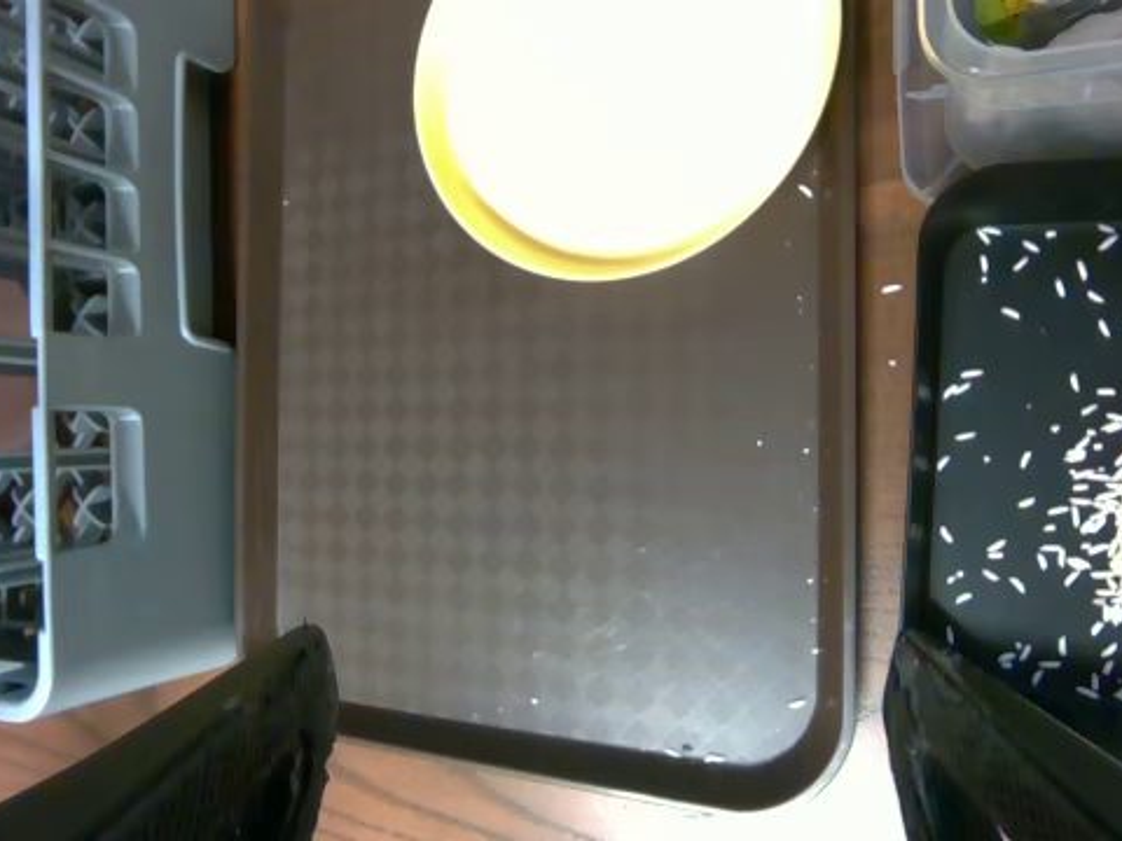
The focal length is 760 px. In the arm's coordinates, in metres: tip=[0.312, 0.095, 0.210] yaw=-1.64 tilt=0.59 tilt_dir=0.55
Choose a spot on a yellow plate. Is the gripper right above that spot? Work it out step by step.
Yellow plate: pixel (739, 143)
Going straight down, the gripper lands at: (805, 528)
Gap right in the picture ≈ -0.023 m
Gap up in the picture ≈ 0.154 m
Picture right, in the arm's axes = (cos(yaw), sin(yaw)) = (cos(-1.64), sin(-1.64)) = (-0.069, -0.998)
Picture up, in the arm's axes = (-sin(yaw), cos(yaw)) = (0.998, -0.069)
Move = gap right · picture right + gap up · picture up = -0.023 · (-0.069, -0.998) + 0.154 · (0.998, -0.069) = (0.155, 0.012) m
Goal = tip + move = (0.312, 0.095) + (0.155, 0.012) = (0.467, 0.107) m
Distance to move = √(0.155² + 0.012²) = 0.155 m
Lined up (within 0.02 m)? 0.155 ≥ 0.02, so no
